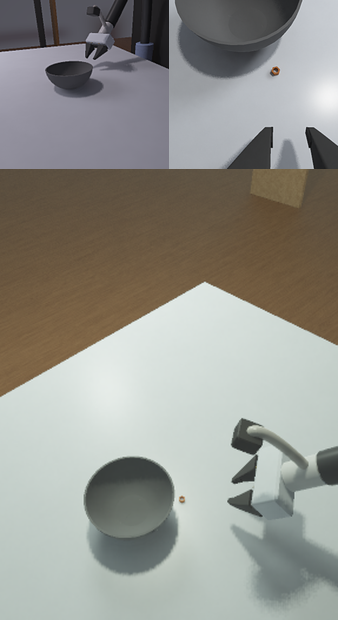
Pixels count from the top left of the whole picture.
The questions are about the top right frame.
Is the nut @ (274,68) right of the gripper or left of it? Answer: Left.
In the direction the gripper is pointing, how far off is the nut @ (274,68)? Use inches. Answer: 3.2 in.
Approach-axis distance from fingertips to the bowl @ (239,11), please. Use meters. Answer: 0.144 m.
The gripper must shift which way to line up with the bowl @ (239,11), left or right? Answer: Left.
